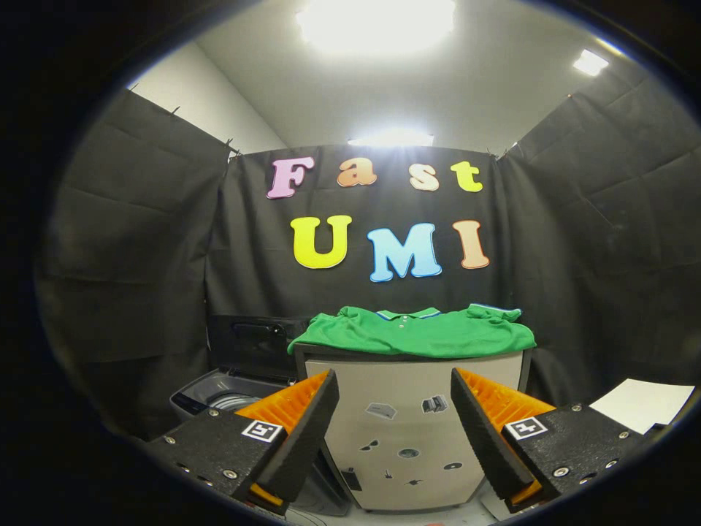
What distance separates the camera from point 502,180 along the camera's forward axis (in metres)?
1.194

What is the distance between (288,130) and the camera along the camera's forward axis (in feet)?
8.019

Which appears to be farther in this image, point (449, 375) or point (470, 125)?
point (470, 125)

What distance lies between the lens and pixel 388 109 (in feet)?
6.948

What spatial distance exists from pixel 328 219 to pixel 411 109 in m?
2.003

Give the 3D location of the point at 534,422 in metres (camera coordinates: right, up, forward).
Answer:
(0.066, -0.072, 0.050)

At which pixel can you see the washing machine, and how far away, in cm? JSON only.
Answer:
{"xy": [231, 394], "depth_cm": 59.2}

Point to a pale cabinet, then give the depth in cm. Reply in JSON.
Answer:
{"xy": [403, 431], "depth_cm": 31.1}

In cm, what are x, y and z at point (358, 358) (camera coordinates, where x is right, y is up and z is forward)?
(0.6, -16.2, 33.2)

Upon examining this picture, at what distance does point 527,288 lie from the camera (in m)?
0.943

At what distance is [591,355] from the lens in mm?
490

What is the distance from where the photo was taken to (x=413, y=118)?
222.7cm

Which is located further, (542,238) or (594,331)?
(542,238)

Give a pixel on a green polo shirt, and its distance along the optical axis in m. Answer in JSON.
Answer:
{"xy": [416, 333], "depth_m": 0.378}

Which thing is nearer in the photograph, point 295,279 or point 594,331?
point 594,331

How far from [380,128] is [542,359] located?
3.002 metres

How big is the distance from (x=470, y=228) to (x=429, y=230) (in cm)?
23.4

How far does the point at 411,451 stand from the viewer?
0.305 meters

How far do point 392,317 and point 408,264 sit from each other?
26.32 inches

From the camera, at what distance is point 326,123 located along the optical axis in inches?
93.28
